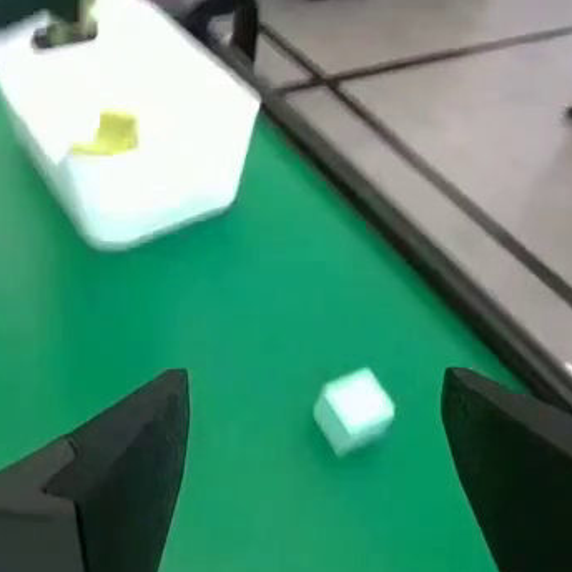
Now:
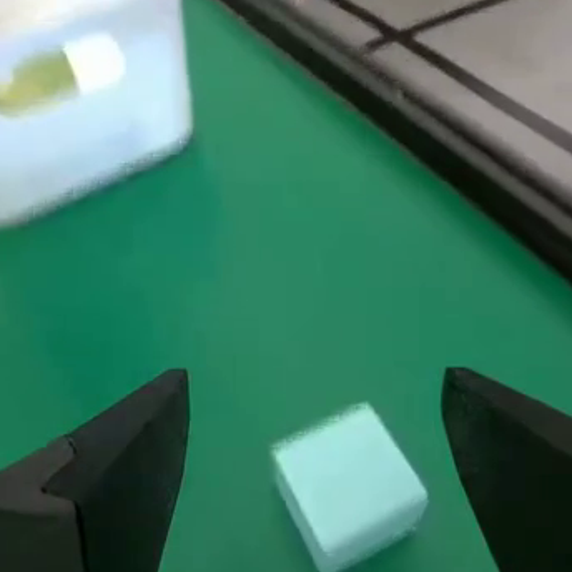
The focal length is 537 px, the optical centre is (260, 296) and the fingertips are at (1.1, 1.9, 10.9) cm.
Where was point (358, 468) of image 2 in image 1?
[363, 397]
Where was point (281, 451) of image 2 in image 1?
[327, 386]
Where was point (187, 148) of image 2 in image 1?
[229, 205]
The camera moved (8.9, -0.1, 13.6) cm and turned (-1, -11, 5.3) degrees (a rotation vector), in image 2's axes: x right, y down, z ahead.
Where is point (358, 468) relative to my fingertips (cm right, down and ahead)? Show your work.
Match in image 1: (363, 397)
Lens distortion: small
Corrected for the turn = (363, 397) rotated by (1, 11, -5.3) degrees = (484, 378)
Disparity in x = 484 - 358 = 126 px
Pixels from centre = 484 - 260 = 224 px
Depth = (focal length * move right - pixels from centre * move ahead) / disparity = (537 * 8.9 - 224 * 13.6) / 126 = (4779.3 - 3046.4) / 126 = 1732.9 / 126 = 13.8 cm
Right of the camera = (x - centre x) * depth / focal length = (358 - 260) * 13.8 / 537 = 2.5 cm
Down from the camera = (y - centre y) * depth / focal length = (468 - 296) * 13.8 / 537 = 4.4 cm
Offset = (right, down, depth) - fingertips = (2.5, 4.4, 13.8) - (1.1, 1.9, 10.9) = (1.4, 2.5, 2.9) cm
Between the fingers? no
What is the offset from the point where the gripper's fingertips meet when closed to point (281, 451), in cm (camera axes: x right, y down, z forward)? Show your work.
Match in image 1: (327, 386)
Lens distortion: small
Corrected for the turn = (327, 386) rotated by (1, 11, -5.3) degrees = (443, 368)
Disparity in x = 443 - 281 = 162 px
Pixels from centre = 443 - 260 = 183 px
Depth = (focal length * move right - pixels from centre * move ahead) / disparity = (537 * 8.9 - 183 * 13.6) / 162 = (4779.3 - 2488.8) / 162 = 2290.5 / 162 = 14.1 cm
Right of the camera = (x - centre x) * depth / focal length = (281 - 260) * 14.1 / 537 = 0.6 cm
Down from the camera = (y - centre y) * depth / focal length = (451 - 296) * 14.1 / 537 = 4.1 cm
Offset = (right, down, depth) - fingertips = (0.6, 4.1, 14.1) - (1.1, 1.9, 10.9) = (-0.5, 2.2, 3.2) cm
Between the fingers? no
